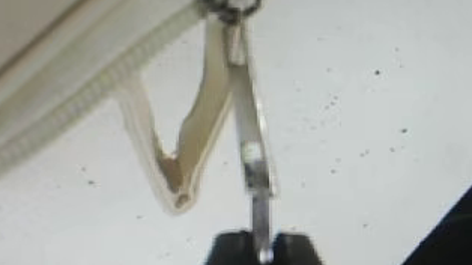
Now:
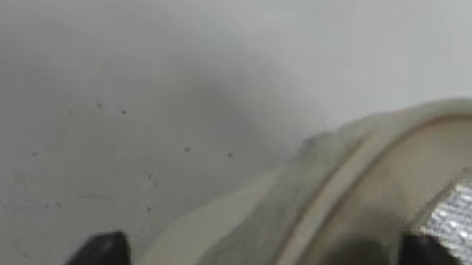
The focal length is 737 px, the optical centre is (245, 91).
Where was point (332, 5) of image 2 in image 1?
out of view
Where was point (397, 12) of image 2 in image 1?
out of view
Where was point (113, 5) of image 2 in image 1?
out of view
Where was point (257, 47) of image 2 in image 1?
out of view
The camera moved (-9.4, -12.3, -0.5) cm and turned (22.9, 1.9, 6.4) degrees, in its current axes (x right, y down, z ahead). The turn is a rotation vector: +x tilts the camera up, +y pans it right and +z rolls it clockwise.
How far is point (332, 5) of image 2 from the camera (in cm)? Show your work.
Same point in image 1: out of view, so can't triangulate
Depth by eye: about 32.1 cm
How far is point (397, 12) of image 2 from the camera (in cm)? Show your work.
Same point in image 1: out of view, so can't triangulate
Depth by eye: about 32.9 cm
